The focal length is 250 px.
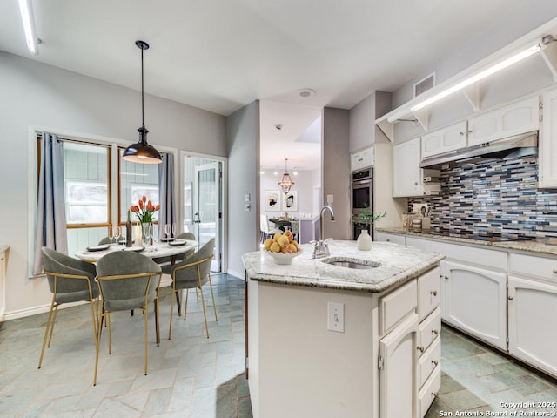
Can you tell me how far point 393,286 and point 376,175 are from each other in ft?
8.60

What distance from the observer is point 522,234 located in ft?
7.38

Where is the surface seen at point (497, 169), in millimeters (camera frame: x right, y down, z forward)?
(2126, -385, 2432)

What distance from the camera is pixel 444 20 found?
2193 mm

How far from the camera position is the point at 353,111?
4020 mm

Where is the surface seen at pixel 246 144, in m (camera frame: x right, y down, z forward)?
(-0.51, -1.05, 4.05)

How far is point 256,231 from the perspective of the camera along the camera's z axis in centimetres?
387

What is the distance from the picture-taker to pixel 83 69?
3.01 metres

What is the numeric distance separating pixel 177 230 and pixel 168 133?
1.51 meters

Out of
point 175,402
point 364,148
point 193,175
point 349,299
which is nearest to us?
point 349,299

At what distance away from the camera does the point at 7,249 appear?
8.79 feet

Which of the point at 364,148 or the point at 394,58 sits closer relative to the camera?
the point at 394,58

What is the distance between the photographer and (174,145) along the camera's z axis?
12.9 feet

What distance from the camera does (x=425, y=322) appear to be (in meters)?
1.39

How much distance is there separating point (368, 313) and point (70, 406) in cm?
189

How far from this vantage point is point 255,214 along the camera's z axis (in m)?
3.88

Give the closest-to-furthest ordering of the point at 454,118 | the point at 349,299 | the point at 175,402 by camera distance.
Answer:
the point at 349,299 < the point at 175,402 < the point at 454,118

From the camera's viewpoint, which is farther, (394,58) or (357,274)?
(394,58)

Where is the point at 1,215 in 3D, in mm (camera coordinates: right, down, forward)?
(-2970, 70, 2682)

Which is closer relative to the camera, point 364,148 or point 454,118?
point 454,118

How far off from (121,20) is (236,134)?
224 cm

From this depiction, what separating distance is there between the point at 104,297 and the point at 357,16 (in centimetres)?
304

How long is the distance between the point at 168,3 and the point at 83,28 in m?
0.95
